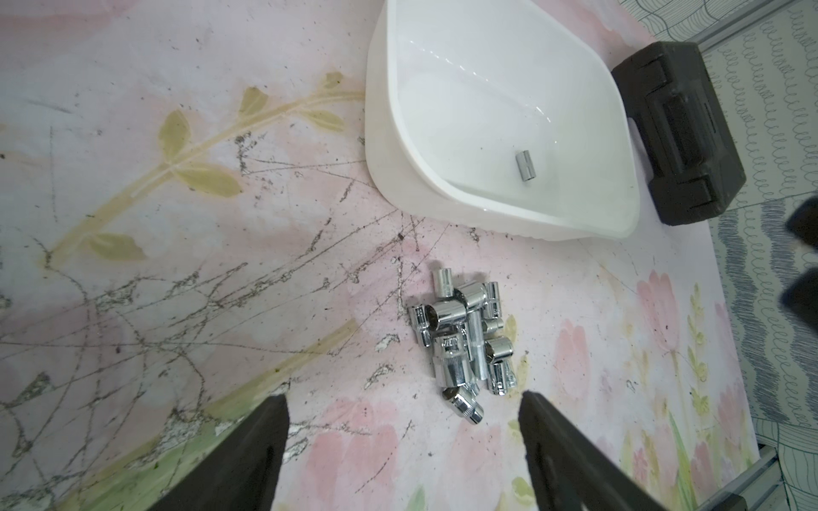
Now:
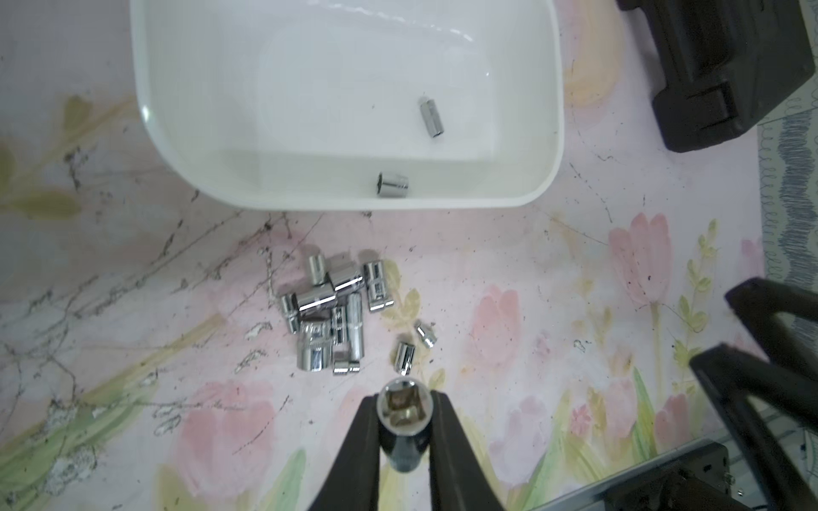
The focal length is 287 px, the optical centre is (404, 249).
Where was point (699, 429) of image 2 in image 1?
[721, 479]
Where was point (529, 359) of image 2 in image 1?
[598, 396]
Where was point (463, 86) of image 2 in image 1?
[538, 147]
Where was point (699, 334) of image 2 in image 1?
[704, 383]
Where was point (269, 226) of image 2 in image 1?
[401, 237]
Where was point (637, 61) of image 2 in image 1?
[636, 154]
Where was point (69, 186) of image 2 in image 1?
[235, 166]
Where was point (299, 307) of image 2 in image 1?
[438, 318]
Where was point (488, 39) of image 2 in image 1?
[558, 116]
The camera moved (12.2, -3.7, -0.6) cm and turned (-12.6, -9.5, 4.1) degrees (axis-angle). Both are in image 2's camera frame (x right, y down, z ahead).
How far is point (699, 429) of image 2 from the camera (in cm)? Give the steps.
Match in image 1: (721, 479)
Lens distortion: small, but non-square pixels can throw off triangulation
Estimated depth: about 34.2 cm
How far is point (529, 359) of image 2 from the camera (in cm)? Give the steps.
Match in image 1: (598, 396)
Lens distortion: small, but non-square pixels can throw off triangulation
Estimated depth: about 26.5 cm
